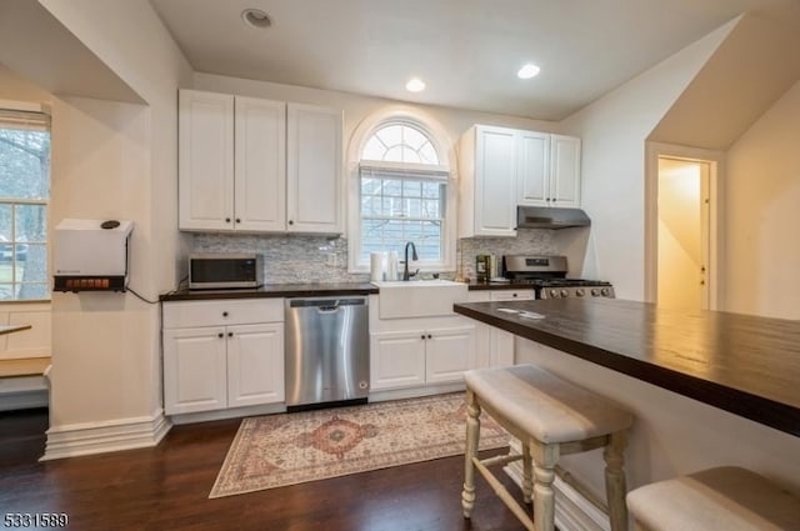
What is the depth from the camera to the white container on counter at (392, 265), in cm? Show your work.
Edge pixels: (393, 250), (392, 280)
True span across the view ≈ 28.4 cm
Span in the image = √((393 − 392)² + (280 − 250)²) = 30 px
Focal length ≈ 340 px
Distance from the camera = focal length × true span / span in the image = 340 × 28.4 / 30 = 321.9 cm
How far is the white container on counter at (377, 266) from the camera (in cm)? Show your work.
Edge pixels: (377, 251), (378, 282)
True span across the view ≈ 28.7 cm
Span in the image = √((378 − 377)² + (282 − 251)²) = 31 px
Distance from the camera = focal length × true span / span in the image = 340 × 28.7 / 31 = 314.8 cm
